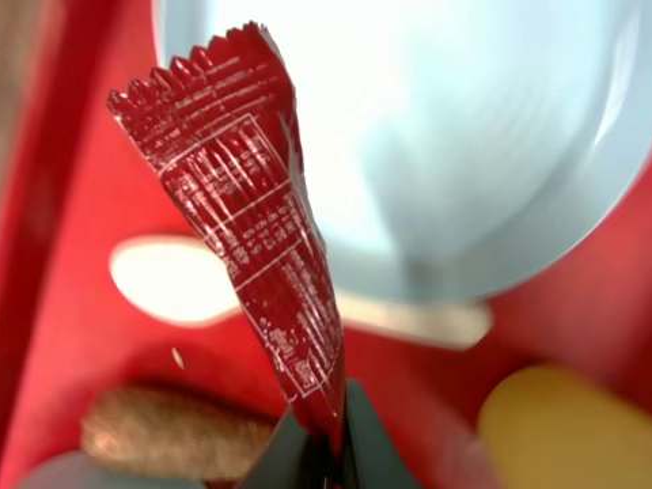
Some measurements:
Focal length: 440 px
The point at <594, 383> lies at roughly 22.1 cm from the camera.
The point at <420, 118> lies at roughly 17.2 cm from the camera.
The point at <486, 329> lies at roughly 20.4 cm from the camera.
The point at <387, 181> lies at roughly 17.6 cm from the camera.
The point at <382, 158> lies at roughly 17.4 cm from the camera.
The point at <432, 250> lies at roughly 18.4 cm from the camera.
